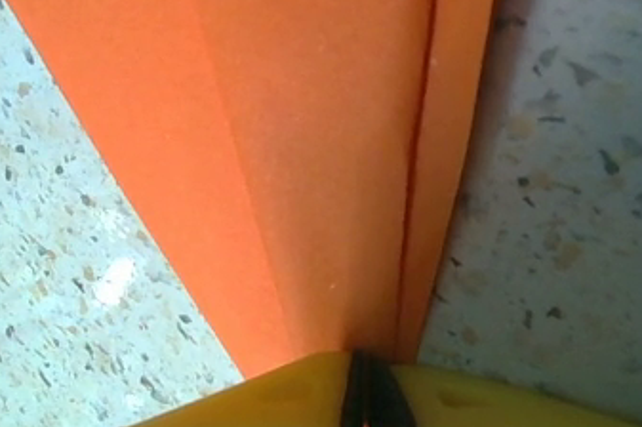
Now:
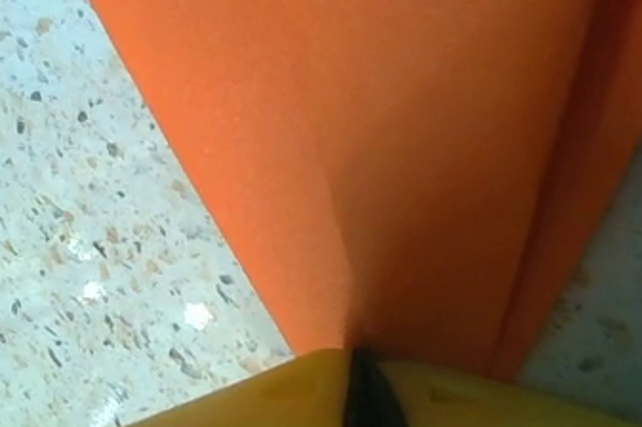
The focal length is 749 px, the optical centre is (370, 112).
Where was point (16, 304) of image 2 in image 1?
[9, 328]
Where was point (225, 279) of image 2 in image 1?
[184, 318]
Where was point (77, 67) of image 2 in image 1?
[53, 127]
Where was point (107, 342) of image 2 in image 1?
[88, 367]
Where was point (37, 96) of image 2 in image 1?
[21, 149]
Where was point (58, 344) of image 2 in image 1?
[46, 366]
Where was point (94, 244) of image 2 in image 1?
[73, 281]
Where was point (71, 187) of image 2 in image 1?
[52, 230]
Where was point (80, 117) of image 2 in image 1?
[58, 170]
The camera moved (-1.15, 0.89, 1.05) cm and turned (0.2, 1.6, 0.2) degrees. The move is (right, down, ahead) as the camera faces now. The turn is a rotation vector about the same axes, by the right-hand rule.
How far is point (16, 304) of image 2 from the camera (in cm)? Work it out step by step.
Match in image 1: (9, 328)
Lens distortion: small
Without the rotation = (9, 328) rotated by (-0.2, -1.6, -0.2) degrees = (-17, 335)
Disparity in x = -17 - 16 = -33 px
Pixels from centre = -17 - 370 = -387 px
Depth = (focal length * move right - pixels from centre * move ahead) / disparity = (749 * (-1.15) - (-387) * 1.05) / (-33) = (-861.35 - (-406.35)) / (-33) = -455 / (-33) = 13.8 cm
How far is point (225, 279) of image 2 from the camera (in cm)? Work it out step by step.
Match in image 1: (184, 318)
Lens distortion: small
Without the rotation = (184, 318) rotated by (-0.2, -1.6, -0.2) degrees = (162, 323)
Disparity in x = 162 - 225 = -63 px
Pixels from centre = 162 - 370 = -208 px
Depth = (focal length * move right - pixels from centre * move ahead) / disparity = (749 * (-1.15) - (-208) * 1.05) / (-63) = (-861.35 - (-218.4)) / (-63) = -642.95 / (-63) = 10.2 cm
